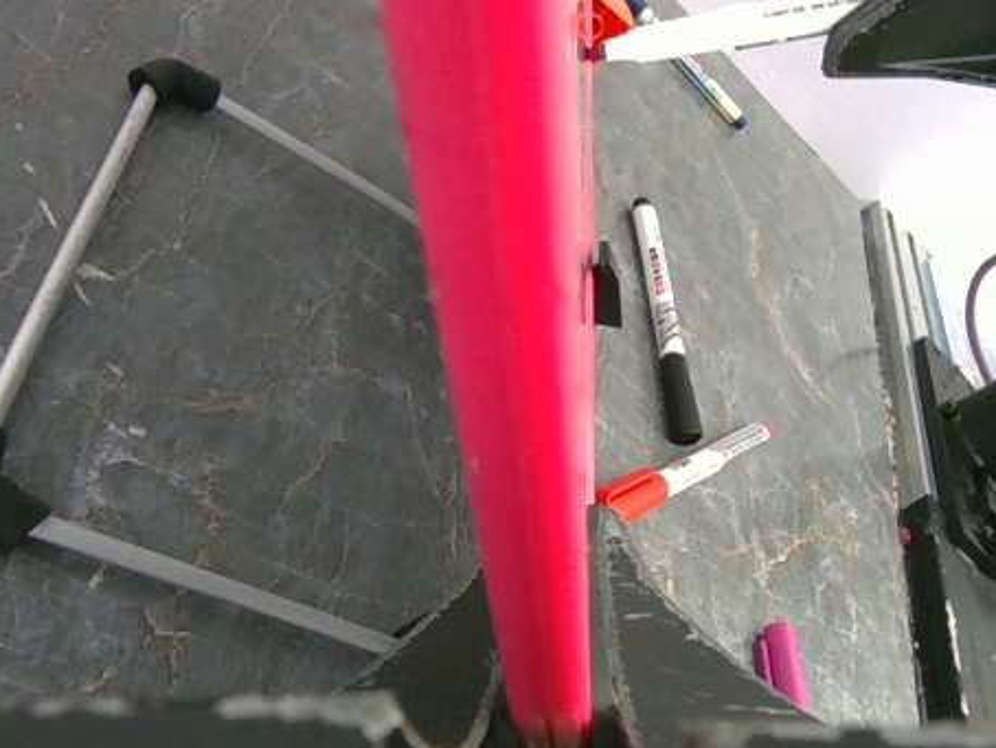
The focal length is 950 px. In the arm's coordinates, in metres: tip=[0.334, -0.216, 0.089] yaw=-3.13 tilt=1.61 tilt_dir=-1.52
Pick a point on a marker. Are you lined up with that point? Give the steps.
Marker: at (672, 349)
Going straight down, the gripper lands at: (303, 716)
Error right in the picture ≈ 0.125 m
Error up in the picture ≈ 0.194 m
Picture right, in the arm's axes = (cos(yaw), sin(yaw)) = (cos(-3.13), sin(-3.13)) = (-1.000, -0.012)
Picture up, in the arm's axes = (-sin(yaw), cos(yaw)) = (0.012, -1.000)
Move = error right × picture right + error up × picture up = 0.125 × (-1.000, -0.012) + 0.194 × (0.012, -1.000) = (-0.123, -0.196) m
Target = tip + move = (0.334, -0.216) + (-0.123, -0.196) = (0.211, -0.412) m
Length of the move = √((-0.123)² + (-0.196)²) = 0.231 m
Lined up (within 0.02 m)? 0.231 ≥ 0.02, so no
